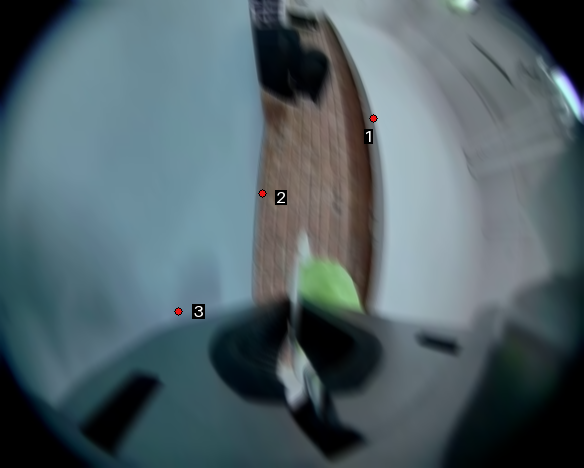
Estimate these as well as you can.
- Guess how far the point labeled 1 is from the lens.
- roughly 24.7 in
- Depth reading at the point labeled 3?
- roughly 6.3 in
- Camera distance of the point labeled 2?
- roughly 27.6 in
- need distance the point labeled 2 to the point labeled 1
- roughly 32.6 in
